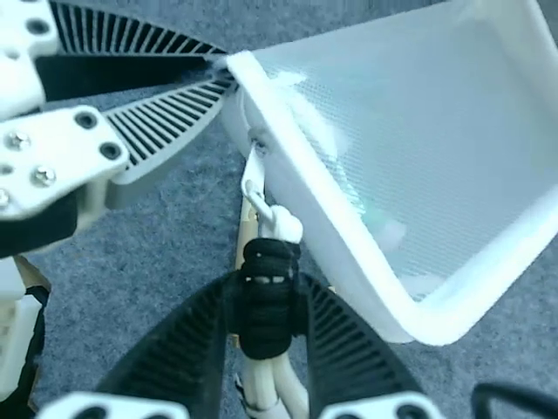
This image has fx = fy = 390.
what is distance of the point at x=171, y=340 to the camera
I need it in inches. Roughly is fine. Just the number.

4

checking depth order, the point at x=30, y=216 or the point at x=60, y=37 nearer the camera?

point at x=30, y=216

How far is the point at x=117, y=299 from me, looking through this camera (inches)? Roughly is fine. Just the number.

9

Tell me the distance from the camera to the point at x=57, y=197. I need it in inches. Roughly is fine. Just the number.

4

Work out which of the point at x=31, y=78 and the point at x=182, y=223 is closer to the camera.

point at x=31, y=78

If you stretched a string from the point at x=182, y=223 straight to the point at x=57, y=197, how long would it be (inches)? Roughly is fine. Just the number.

6

